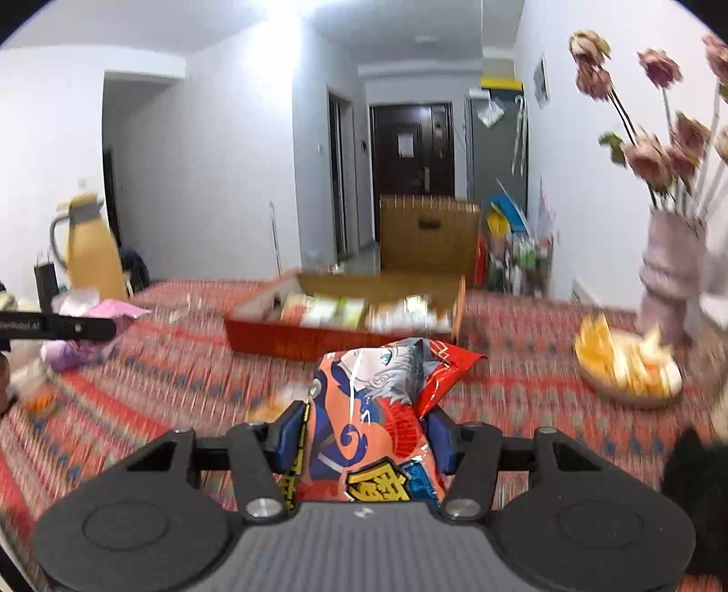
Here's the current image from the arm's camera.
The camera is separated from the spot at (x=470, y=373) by 41.6 cm.
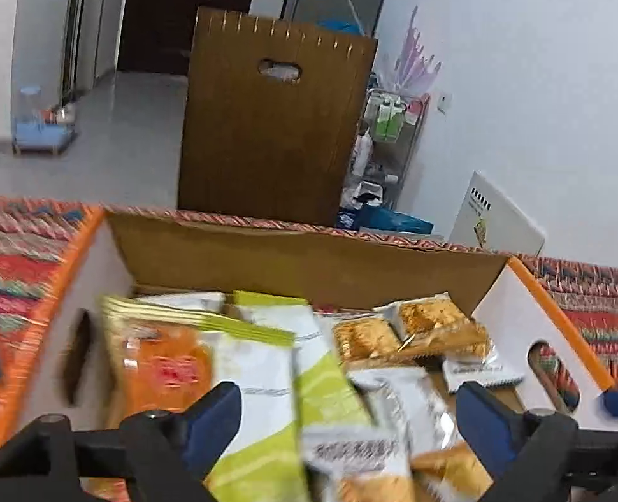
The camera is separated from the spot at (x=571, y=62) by 99.3 cm.
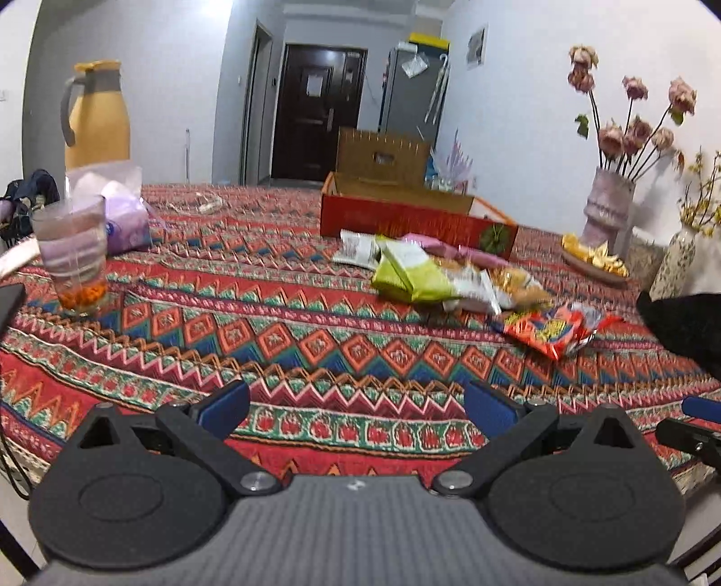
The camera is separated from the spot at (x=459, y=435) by 21.1 cm.
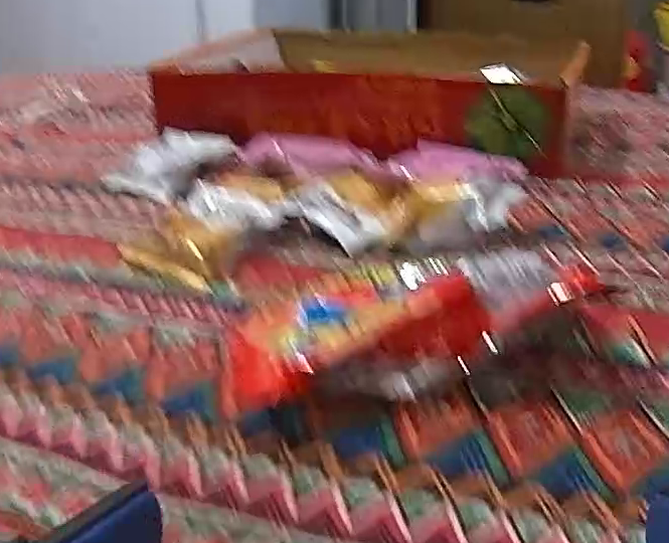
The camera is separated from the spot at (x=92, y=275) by 39.6 cm.
